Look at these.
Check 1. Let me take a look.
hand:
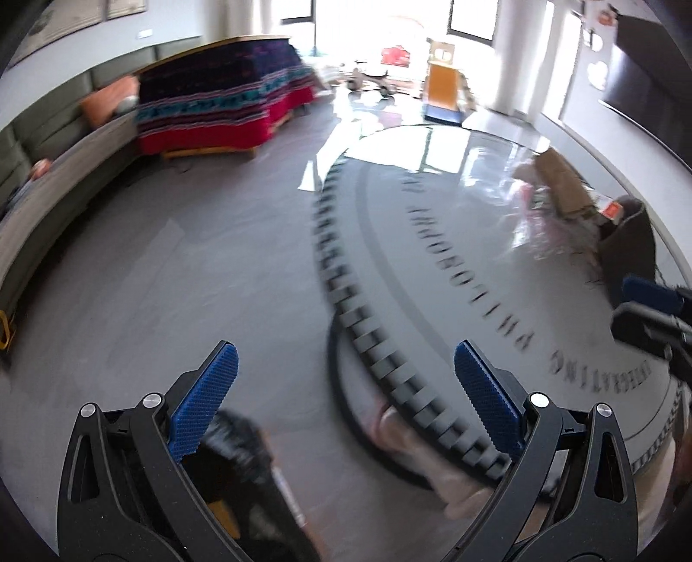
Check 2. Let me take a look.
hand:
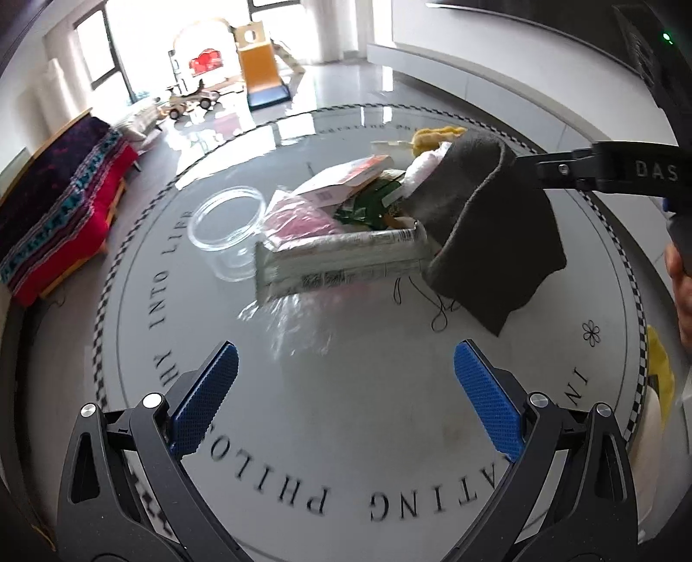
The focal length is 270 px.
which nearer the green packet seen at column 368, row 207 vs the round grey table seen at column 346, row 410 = round grey table
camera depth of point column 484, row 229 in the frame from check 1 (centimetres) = 29.6
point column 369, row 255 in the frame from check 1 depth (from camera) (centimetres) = 25.6
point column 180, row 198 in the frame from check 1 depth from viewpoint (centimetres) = 103.5
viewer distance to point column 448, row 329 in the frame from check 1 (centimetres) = 20.7
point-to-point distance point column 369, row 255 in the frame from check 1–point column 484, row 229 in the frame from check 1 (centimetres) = 15.8
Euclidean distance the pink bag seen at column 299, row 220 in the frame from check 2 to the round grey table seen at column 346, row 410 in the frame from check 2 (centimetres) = 16.1
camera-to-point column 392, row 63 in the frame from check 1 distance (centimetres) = 230.8
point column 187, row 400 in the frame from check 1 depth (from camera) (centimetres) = 6.7
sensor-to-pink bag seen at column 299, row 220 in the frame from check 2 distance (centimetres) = 22.5
